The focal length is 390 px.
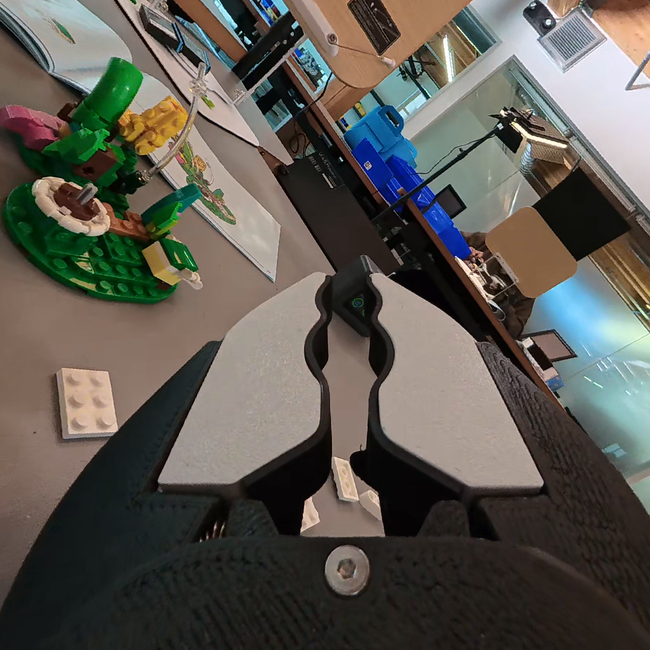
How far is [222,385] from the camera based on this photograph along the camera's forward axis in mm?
85

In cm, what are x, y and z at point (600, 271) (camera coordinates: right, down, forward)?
(249.6, -48.7, 327.6)

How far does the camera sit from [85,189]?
0.16 m

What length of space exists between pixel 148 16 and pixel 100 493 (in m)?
0.55

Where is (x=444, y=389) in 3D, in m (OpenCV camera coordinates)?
(0.026, 0.013, 0.081)

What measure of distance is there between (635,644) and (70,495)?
3.15 inches

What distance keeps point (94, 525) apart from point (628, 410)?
429.2 centimetres

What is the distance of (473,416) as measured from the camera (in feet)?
0.25

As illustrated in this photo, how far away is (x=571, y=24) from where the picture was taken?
315.8cm

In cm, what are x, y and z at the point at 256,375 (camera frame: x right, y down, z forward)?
(-1.4, 1.1, 8.7)

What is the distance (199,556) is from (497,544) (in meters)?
0.04

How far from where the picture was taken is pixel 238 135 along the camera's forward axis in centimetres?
49.7

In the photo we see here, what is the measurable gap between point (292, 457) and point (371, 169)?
2.00 m

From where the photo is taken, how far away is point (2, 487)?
0.11 metres

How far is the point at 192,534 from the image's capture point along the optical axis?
6.1 cm

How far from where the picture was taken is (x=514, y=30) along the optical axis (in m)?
3.37

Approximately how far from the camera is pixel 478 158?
11.866 feet

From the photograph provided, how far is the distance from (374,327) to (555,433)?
0.152 ft
